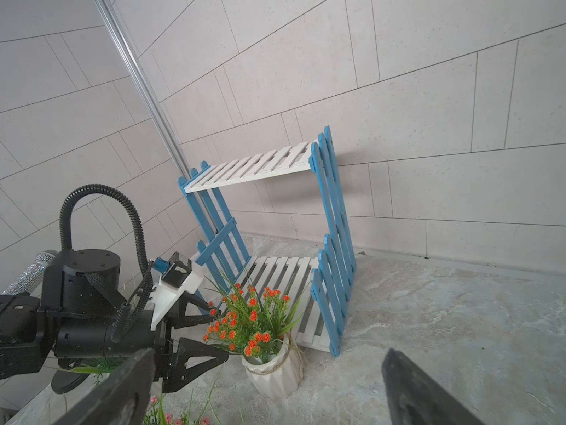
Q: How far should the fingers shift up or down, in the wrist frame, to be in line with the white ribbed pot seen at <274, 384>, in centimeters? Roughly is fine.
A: 28 cm down
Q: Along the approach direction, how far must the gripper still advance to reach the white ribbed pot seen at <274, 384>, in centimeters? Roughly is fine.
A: 16 cm
